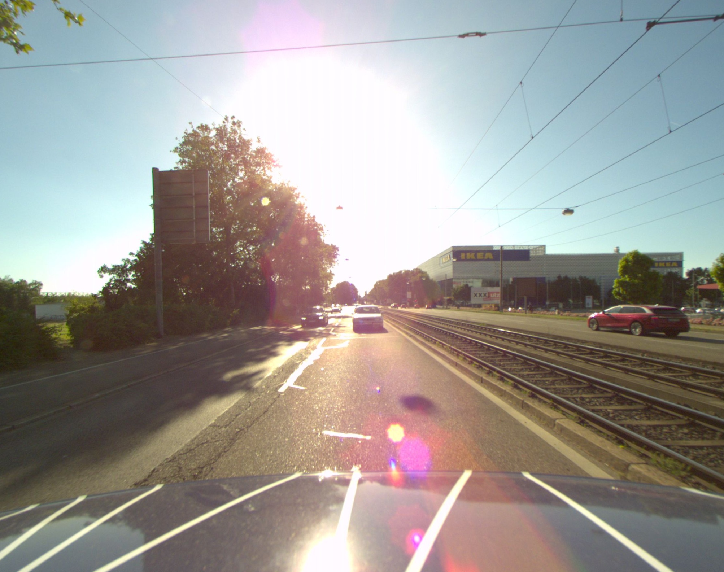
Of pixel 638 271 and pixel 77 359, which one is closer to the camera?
pixel 77 359

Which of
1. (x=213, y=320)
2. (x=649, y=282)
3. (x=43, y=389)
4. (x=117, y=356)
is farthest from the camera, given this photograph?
(x=649, y=282)

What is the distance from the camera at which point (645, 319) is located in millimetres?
15908

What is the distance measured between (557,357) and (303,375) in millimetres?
8063

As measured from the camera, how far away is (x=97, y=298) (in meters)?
20.3

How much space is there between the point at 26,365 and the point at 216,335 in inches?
359

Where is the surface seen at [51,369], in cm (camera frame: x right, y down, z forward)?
(-839, 224, 855)

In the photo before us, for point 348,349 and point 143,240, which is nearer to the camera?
point 348,349

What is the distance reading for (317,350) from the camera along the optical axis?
37.9 feet

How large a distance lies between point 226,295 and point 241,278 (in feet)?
6.93

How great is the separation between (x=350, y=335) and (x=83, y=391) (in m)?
11.6

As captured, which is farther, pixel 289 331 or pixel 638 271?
pixel 638 271

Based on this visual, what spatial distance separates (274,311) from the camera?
1405 inches

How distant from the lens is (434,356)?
31.3 feet

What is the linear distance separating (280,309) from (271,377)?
3207 centimetres

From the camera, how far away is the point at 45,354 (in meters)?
9.15

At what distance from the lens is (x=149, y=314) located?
14.9m

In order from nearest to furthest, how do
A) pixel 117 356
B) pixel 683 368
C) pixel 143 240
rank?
pixel 683 368
pixel 117 356
pixel 143 240

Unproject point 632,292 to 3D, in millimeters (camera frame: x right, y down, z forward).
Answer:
(26520, 753, 32939)

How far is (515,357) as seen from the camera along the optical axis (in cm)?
1092

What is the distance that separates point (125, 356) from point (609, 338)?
20.4 metres

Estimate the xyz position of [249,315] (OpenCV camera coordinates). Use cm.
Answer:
(-958, 251, 2738)

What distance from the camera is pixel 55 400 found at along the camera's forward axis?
5.71 meters
